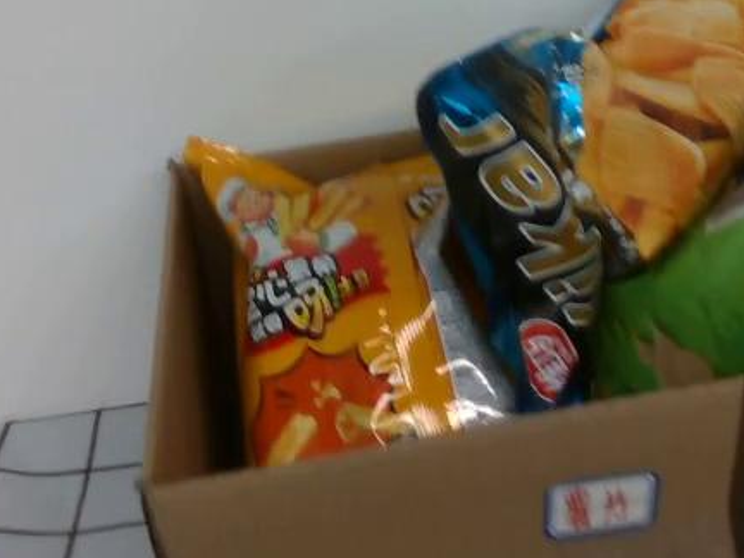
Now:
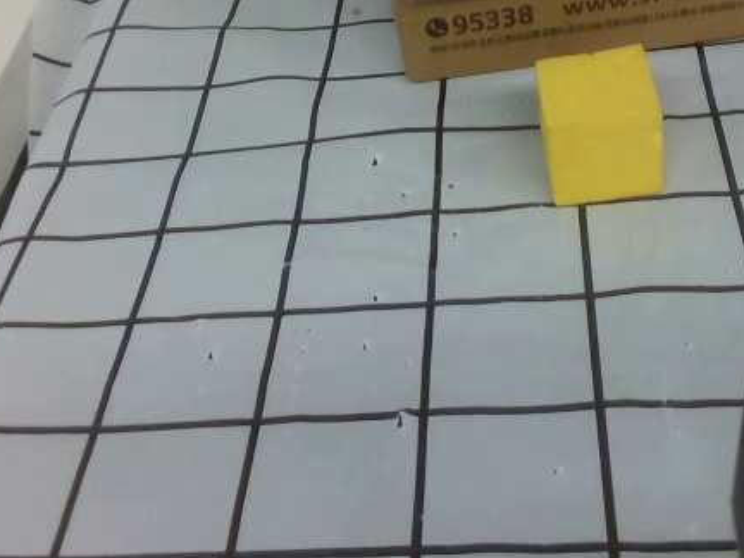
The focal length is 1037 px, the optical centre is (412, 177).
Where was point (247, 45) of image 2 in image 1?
out of view
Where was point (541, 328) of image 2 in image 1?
out of view
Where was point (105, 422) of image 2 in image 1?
out of view
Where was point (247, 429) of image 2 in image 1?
out of view
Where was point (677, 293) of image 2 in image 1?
out of view
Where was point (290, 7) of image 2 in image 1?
out of view
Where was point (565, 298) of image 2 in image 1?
out of view
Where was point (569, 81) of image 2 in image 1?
out of view
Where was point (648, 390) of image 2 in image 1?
out of view
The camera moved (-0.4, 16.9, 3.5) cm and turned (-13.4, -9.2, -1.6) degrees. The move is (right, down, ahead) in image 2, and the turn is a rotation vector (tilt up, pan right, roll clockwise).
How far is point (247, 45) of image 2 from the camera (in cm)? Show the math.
Same point in image 1: out of view, so can't triangulate
Estimated depth ~ 46.4 cm
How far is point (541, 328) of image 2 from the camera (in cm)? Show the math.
Same point in image 1: out of view, so can't triangulate
Estimated depth ~ 32.3 cm
